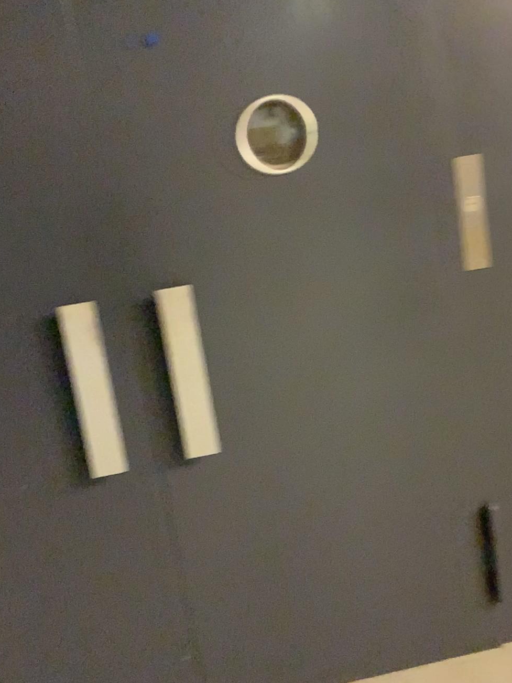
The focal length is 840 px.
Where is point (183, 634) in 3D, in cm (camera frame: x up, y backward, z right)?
(-80, -234, -20)

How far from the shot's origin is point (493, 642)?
244cm

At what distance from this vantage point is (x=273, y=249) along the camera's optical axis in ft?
6.99

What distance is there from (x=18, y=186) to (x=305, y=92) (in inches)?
29.0

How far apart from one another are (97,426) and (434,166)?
1.09m

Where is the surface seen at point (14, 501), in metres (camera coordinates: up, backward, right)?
(-0.41, -2.20, -0.62)

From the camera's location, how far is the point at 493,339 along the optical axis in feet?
7.36

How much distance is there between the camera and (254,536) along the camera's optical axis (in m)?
2.30

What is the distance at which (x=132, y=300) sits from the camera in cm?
212

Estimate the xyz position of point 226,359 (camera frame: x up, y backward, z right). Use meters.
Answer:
(-0.05, -2.19, -0.08)

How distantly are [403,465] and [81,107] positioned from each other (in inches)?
49.4

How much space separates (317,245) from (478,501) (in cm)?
86

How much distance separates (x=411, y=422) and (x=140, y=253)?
2.81 feet

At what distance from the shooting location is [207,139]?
80.8 inches

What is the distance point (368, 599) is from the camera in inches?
93.5

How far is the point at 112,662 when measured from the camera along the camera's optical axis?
2334 millimetres

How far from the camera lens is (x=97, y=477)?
2.21 meters

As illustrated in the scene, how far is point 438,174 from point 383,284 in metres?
0.32
